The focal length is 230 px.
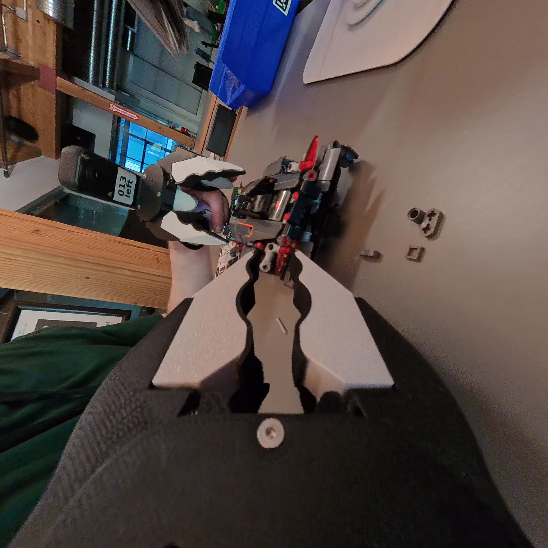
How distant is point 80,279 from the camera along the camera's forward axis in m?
0.727

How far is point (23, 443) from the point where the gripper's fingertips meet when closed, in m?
0.366

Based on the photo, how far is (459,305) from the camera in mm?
108

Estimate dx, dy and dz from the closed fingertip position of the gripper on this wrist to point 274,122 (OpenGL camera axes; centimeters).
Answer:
(0.1, 24.5, -24.1)

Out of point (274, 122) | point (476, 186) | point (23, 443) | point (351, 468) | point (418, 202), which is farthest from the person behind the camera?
point (274, 122)

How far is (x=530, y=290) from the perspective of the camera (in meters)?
0.089

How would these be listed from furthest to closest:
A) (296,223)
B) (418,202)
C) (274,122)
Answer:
(274,122) > (296,223) > (418,202)

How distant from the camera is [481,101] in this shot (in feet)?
0.387

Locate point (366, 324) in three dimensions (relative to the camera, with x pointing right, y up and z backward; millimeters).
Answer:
(33, -18, -82)

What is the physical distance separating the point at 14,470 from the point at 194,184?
36.6 cm

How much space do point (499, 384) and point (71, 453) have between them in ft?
0.458

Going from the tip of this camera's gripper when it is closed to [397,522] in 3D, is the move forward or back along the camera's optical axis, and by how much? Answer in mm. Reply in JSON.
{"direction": "back", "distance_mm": 114}

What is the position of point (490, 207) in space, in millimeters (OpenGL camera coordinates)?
(100, 30, -106)

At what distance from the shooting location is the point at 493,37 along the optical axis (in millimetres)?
119

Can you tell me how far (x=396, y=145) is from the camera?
0.526 ft

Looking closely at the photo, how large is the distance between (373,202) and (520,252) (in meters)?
0.090

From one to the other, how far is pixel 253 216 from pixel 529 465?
198 millimetres

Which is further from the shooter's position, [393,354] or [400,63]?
[400,63]

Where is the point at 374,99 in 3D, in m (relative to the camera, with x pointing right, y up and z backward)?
(0.083, 0.143, -0.189)

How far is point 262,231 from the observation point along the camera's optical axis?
0.186 meters

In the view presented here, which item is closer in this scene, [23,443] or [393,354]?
[393,354]

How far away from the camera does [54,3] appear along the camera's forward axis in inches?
113.14

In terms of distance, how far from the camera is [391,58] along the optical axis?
177 millimetres

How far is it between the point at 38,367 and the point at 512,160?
0.566 meters

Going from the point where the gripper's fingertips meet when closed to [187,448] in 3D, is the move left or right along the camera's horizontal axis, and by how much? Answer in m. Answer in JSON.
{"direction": "left", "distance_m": 0.018}

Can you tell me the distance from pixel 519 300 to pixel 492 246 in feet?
0.082

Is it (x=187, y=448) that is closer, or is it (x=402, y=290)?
(x=187, y=448)
